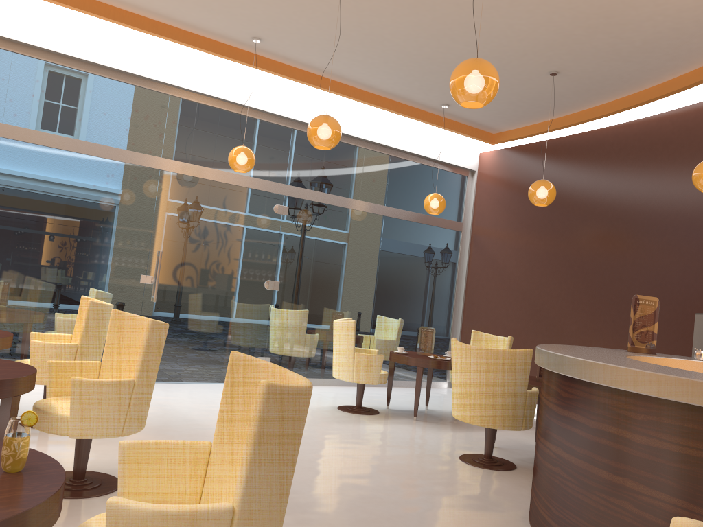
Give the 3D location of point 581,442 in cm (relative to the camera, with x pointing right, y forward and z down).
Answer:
(110, 293, 86)

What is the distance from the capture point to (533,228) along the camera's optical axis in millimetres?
8694

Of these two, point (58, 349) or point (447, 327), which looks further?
point (447, 327)

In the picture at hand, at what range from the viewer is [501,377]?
15.9 feet

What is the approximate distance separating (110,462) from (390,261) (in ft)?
18.3

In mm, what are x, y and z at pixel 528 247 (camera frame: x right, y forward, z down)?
(2542, 8720, -231)

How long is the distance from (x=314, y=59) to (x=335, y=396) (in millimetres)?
4119

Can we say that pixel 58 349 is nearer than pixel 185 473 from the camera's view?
No

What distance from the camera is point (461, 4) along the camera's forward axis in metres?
5.50

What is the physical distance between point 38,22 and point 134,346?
4342mm

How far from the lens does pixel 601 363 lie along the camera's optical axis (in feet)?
9.15

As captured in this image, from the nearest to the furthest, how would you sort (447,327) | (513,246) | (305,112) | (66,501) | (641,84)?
(66,501)
(641,84)
(305,112)
(513,246)
(447,327)

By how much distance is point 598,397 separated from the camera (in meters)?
2.85

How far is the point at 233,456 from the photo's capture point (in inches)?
87.1

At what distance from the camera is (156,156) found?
713 cm

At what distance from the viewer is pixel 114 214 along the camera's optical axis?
6.89 meters

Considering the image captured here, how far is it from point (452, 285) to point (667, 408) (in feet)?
23.5

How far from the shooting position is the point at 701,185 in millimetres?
5148

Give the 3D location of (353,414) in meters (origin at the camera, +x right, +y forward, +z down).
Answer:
(0.03, 6.64, 1.64)

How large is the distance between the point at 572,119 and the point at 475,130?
154 cm

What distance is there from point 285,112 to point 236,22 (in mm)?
1663

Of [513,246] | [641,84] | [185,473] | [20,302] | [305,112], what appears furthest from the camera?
[513,246]

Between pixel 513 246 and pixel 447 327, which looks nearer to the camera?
pixel 513 246
